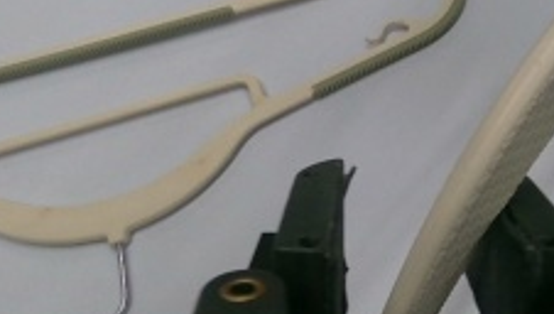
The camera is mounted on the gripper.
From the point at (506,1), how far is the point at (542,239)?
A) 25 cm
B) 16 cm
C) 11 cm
A
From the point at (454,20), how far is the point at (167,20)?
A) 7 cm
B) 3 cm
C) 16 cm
C
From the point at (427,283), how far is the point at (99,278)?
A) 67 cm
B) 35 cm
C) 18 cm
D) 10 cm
C
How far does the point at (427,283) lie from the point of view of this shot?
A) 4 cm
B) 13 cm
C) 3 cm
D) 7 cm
D
